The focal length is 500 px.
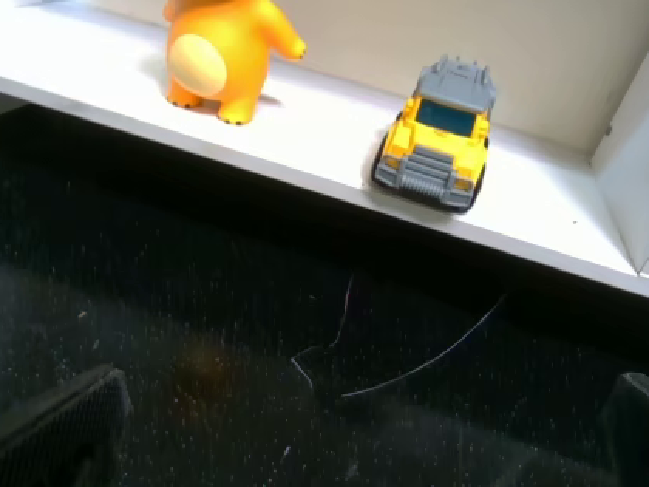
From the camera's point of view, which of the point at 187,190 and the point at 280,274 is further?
the point at 187,190

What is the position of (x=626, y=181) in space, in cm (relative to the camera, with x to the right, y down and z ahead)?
(21.0, -4.3, 34.1)

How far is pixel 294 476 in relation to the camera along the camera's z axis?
242 mm

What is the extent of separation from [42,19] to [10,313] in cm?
29.0

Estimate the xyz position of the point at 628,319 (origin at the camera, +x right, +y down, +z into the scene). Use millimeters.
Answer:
(247, 62, 397)

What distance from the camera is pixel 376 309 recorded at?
0.356m

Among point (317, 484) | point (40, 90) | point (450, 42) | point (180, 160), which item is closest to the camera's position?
point (317, 484)

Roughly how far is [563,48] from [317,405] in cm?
34.2

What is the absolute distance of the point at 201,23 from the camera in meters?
0.308

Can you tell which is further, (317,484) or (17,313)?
(17,313)

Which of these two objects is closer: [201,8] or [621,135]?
[201,8]

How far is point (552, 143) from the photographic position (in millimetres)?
444

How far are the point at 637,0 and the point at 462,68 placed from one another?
0.185 m

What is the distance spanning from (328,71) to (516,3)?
169mm

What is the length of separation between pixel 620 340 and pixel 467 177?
0.216 metres

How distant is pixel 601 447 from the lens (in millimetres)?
289

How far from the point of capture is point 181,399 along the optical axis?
268 millimetres

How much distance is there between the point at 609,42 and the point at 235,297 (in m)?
0.350

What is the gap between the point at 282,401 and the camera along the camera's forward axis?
0.911 feet

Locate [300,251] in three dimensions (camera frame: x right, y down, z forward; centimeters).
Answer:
(-1.9, 0.6, 39.7)

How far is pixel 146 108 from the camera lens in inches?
13.09

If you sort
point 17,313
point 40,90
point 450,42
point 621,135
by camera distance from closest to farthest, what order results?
point 17,313 < point 40,90 < point 621,135 < point 450,42

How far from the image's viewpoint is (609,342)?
1.211ft
